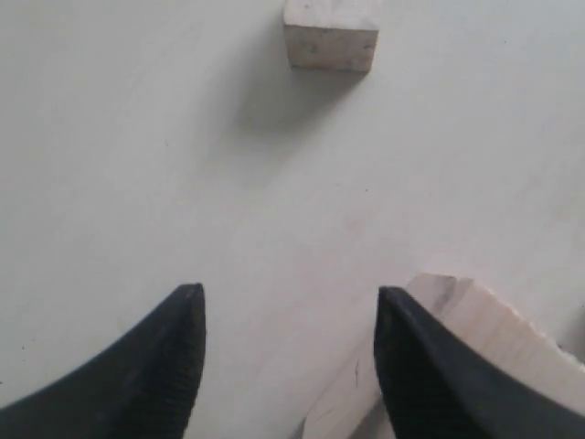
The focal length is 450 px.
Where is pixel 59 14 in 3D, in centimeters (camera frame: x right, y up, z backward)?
(-11.8, 9.4, -23.2)

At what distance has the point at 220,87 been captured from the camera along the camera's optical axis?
0.22m

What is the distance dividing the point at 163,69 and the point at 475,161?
0.15m

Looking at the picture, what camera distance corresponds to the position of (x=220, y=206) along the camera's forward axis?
212 millimetres

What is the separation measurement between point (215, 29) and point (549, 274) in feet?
0.63

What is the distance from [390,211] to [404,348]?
0.11m

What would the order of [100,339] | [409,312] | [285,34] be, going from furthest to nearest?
1. [100,339]
2. [285,34]
3. [409,312]

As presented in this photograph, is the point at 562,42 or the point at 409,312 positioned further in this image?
the point at 562,42

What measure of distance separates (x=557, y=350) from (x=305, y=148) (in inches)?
5.08

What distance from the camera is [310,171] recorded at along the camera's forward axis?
0.691 feet

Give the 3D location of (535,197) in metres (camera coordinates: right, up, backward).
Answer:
(0.108, 0.001, -0.201)

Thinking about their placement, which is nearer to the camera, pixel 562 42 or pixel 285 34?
pixel 285 34

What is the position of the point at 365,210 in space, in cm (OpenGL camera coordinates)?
(3.4, -0.5, -20.6)

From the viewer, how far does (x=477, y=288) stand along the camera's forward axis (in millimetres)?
125

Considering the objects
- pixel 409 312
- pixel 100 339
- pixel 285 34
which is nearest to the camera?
pixel 409 312

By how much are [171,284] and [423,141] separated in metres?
0.13

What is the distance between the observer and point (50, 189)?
22.0cm

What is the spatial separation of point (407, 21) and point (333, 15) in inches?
2.18

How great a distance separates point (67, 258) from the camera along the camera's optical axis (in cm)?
21.5

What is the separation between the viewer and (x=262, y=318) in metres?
0.20

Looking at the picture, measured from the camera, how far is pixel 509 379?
3.03 inches

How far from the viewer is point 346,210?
8.14 inches

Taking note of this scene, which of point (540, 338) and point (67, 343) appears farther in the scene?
point (67, 343)
